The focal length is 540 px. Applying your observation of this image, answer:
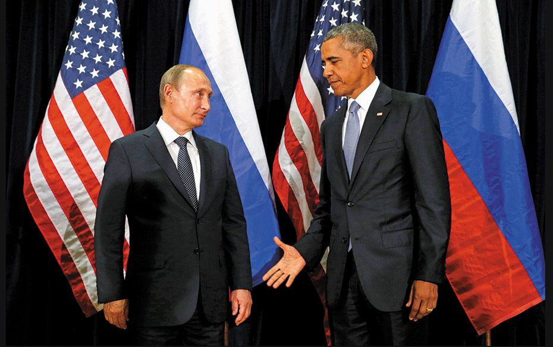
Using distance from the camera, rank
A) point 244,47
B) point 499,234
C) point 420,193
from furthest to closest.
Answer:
point 244,47, point 499,234, point 420,193

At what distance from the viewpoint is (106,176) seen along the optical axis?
201 centimetres

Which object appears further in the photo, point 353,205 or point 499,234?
point 499,234

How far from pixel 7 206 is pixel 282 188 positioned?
1.64 metres

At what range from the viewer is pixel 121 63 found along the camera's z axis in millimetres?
3006

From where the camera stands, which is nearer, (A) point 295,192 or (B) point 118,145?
(B) point 118,145

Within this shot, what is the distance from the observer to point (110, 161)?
204 centimetres

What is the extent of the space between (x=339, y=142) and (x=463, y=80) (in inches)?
42.9

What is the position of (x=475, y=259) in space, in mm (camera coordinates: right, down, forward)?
(1036, 446, 2789)

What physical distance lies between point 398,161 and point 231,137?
1161 millimetres

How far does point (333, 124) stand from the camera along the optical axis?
7.36 feet

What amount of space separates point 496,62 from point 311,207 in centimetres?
125

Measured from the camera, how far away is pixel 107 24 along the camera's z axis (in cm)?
302

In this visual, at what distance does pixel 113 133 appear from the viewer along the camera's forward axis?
114 inches

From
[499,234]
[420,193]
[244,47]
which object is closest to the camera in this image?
[420,193]

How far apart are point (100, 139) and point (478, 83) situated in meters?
2.04

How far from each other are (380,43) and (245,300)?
1.92 m

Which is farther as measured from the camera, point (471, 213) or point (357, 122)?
point (471, 213)

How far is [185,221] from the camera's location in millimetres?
2025

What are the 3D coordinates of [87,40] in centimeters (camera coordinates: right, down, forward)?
(-105, -74, 299)

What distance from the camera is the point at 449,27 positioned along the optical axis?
9.69ft

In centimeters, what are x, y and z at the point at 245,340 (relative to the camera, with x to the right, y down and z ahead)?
(-19, 100, 321)

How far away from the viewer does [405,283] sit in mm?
1959
